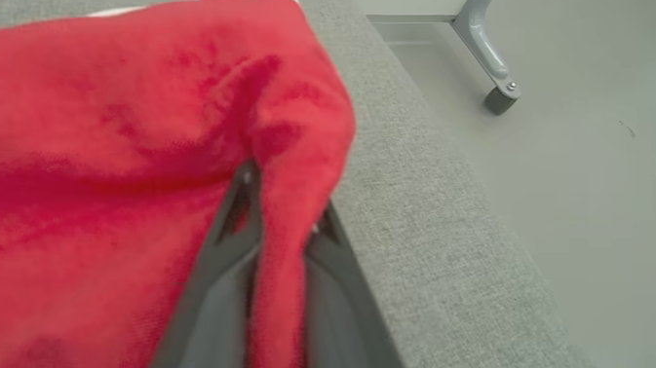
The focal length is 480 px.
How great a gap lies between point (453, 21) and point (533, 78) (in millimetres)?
196

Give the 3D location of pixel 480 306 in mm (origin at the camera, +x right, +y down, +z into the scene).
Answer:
(63, 51, 222)

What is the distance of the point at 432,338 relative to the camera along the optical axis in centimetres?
20.4

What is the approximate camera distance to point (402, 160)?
0.257m

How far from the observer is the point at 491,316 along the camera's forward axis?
0.222 m

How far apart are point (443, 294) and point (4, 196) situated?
0.173 meters

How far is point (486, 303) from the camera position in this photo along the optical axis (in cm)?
22.4

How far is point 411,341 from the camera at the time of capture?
0.656 feet

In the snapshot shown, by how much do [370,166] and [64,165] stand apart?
0.524 feet

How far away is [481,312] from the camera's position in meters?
0.221

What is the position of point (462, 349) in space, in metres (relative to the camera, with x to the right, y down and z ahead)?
(0.052, 0.065, 0.207)

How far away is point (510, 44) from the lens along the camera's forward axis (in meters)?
1.028

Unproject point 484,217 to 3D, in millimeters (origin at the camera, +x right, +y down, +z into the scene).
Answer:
(77, 16, 256)

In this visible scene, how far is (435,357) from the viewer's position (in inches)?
7.88

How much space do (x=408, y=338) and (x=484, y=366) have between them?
33mm

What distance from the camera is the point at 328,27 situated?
315 millimetres
